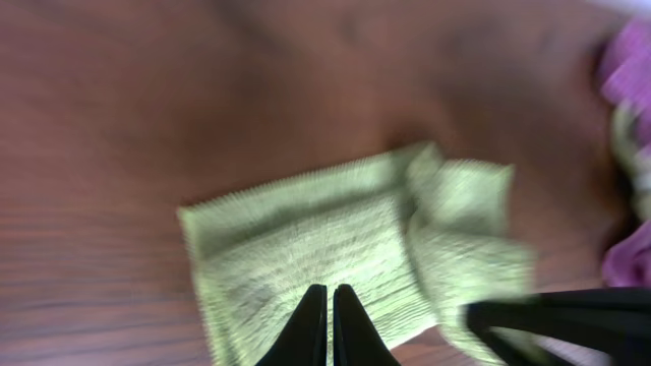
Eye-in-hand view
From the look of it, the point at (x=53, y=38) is 17 cm from the camera.
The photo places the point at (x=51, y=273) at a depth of 16 cm.
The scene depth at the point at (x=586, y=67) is 39 cm.
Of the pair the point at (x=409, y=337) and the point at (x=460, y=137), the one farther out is the point at (x=460, y=137).
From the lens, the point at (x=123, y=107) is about 18 cm away.
